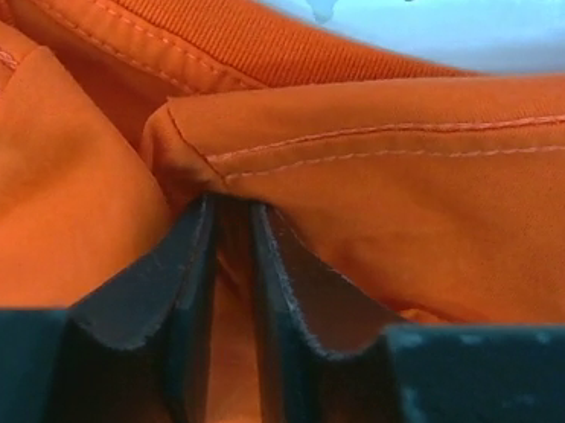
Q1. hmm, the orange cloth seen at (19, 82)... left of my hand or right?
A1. left

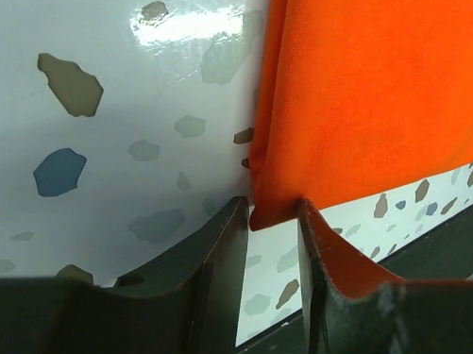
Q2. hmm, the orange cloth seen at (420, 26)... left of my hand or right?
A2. right

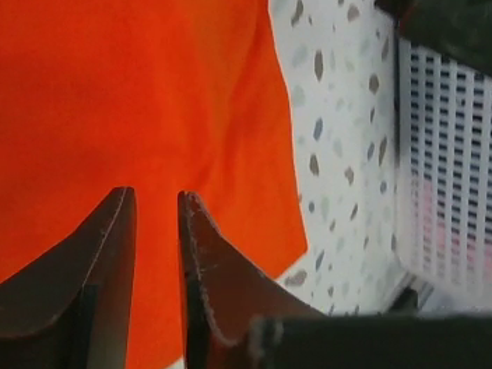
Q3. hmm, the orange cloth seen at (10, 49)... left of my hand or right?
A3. left

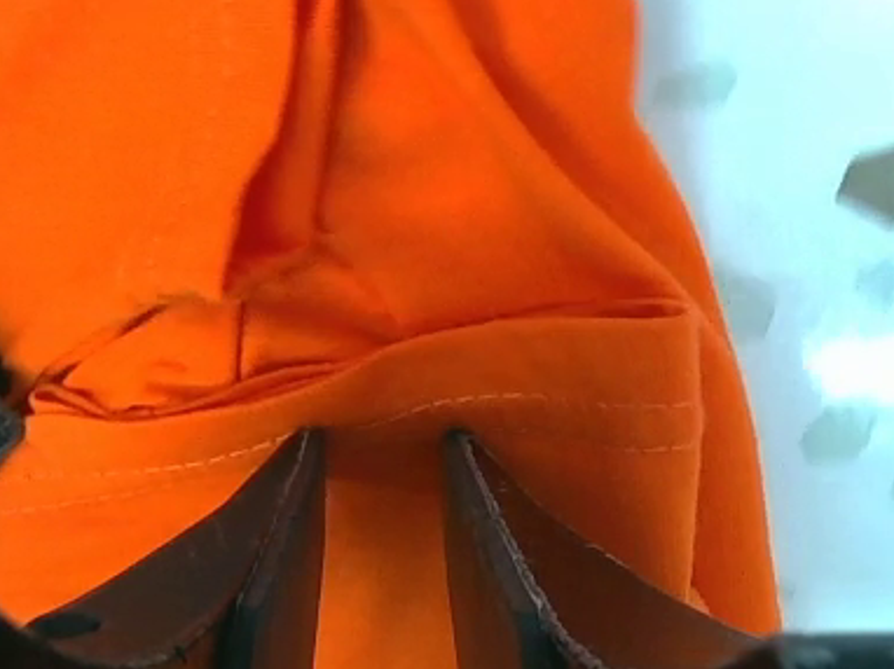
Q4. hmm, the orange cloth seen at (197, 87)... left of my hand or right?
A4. left

